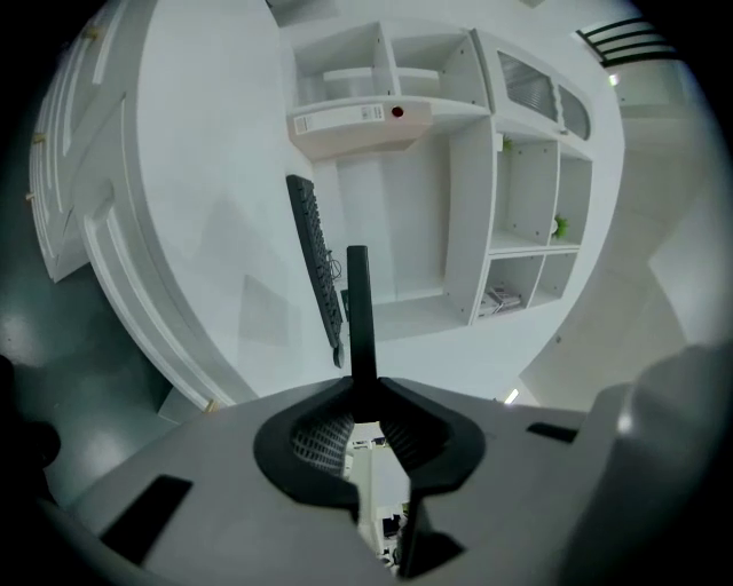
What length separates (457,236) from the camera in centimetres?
60.8

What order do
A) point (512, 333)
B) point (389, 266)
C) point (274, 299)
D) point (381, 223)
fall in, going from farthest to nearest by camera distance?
1. point (512, 333)
2. point (389, 266)
3. point (381, 223)
4. point (274, 299)

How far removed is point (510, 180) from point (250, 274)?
3.221ft

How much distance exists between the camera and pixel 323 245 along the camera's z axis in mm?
450

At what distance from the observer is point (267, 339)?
18.2 cm

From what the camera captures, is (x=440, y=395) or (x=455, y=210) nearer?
(x=440, y=395)

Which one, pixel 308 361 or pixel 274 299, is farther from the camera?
pixel 308 361

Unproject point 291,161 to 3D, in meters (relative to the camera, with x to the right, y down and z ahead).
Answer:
(-0.159, -0.281, 0.304)

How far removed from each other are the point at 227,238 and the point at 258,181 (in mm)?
109

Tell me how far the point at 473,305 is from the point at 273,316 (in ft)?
2.07

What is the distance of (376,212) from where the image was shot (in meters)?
0.65

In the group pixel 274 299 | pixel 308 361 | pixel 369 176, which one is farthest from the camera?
pixel 369 176

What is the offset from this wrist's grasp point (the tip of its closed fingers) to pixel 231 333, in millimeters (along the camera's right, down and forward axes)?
(-124, -17, 17)

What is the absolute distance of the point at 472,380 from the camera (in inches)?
47.12

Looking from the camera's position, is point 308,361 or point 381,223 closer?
point 308,361

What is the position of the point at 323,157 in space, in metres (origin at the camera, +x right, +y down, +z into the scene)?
(-0.135, -0.436, 0.467)

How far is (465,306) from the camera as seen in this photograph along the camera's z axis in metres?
0.62

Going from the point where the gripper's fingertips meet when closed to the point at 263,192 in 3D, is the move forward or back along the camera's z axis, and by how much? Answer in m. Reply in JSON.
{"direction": "forward", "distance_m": 0.088}

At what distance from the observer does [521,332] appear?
3.207 ft

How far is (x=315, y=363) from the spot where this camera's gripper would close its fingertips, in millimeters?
266

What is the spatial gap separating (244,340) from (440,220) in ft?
2.52

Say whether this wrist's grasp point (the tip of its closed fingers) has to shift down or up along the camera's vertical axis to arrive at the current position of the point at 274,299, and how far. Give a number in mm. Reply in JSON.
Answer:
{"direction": "up", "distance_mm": 44}

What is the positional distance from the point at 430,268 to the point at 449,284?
0.381ft

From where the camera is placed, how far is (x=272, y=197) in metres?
0.22

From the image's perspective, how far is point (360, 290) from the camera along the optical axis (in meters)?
0.12

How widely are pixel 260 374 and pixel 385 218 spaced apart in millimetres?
664

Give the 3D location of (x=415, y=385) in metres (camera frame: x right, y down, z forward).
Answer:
(0.030, 0.056, 0.094)
